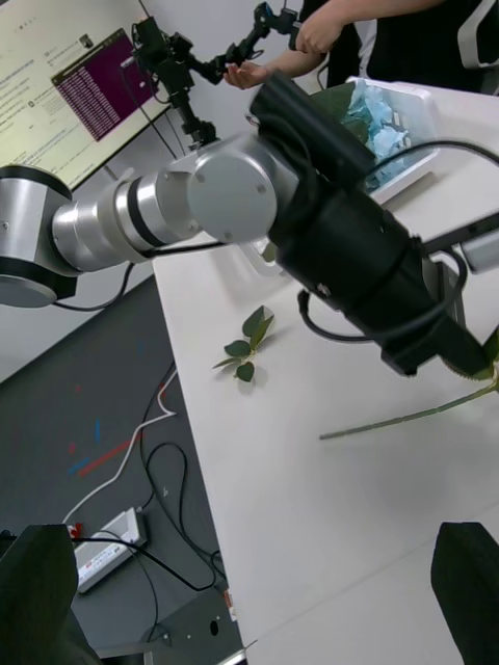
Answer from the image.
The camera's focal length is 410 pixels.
measured depth of the surface at x=286, y=192 ... 0.28 m
measured depth of the surface at x=454, y=293 ... 0.30 m
measured depth of the surface at x=30, y=311 ... 2.56 m
measured depth of the surface at x=52, y=59 ... 1.66 m
measured depth of the surface at x=390, y=48 ... 1.15 m
